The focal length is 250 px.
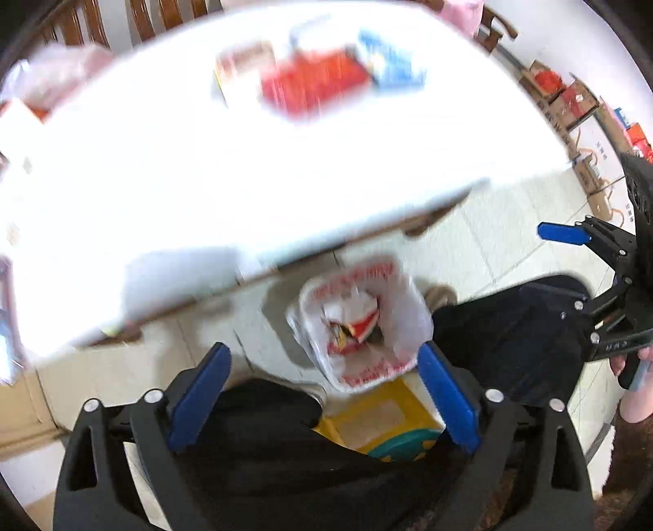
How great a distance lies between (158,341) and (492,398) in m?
0.809

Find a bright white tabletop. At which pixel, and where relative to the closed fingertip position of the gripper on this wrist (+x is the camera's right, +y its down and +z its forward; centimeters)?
(245,163), offset (-6.0, -12.1, 4.3)

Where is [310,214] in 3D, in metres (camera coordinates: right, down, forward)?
(-0.009, -0.042, 0.171)

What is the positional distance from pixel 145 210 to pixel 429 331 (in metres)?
0.488

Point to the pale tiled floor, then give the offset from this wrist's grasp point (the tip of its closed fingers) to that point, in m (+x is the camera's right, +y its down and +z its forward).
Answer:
[490,245], offset (0.606, -0.142, 0.629)

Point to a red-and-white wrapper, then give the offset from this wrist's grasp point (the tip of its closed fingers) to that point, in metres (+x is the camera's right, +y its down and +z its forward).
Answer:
(363, 327), offset (0.097, 0.091, 0.459)

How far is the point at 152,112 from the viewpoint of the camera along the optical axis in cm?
18.0

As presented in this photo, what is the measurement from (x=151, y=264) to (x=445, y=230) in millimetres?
809

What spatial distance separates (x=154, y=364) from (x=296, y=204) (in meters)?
0.746

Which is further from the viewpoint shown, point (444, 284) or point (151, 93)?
point (444, 284)

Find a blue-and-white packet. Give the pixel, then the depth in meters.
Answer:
(392,65), 0.185 meters

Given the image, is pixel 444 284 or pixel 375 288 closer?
pixel 375 288

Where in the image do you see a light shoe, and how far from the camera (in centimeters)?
(441,294), 64.9 centimeters

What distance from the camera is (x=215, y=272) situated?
0.528ft

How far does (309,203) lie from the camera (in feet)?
0.564

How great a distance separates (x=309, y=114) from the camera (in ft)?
0.605

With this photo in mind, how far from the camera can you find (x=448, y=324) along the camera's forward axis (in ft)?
1.630

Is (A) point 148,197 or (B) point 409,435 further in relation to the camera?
(B) point 409,435

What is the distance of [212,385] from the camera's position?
0.296 feet

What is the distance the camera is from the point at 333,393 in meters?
0.626

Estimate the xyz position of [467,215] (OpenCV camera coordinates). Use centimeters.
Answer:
(51.2, -21.4, 77.0)

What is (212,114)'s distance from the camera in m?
0.181

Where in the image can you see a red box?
(314, 86)
